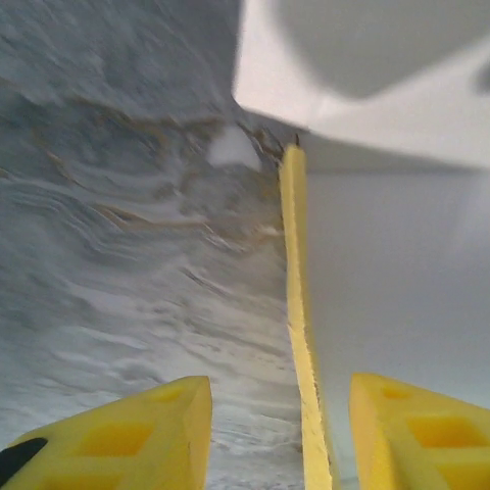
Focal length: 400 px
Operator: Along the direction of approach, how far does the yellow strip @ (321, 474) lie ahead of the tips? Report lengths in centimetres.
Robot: Approximately 3.1 centimetres.
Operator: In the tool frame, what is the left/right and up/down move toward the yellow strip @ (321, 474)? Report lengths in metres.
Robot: It's 0.017 metres right and 0.073 metres down in the gripper's frame.
